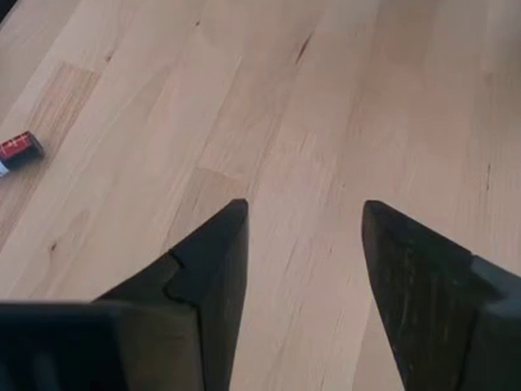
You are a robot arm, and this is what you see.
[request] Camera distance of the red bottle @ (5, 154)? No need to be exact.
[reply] Maybe 26 cm.
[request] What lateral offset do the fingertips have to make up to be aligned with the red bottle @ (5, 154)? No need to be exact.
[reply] Looks like 17 cm to the left.
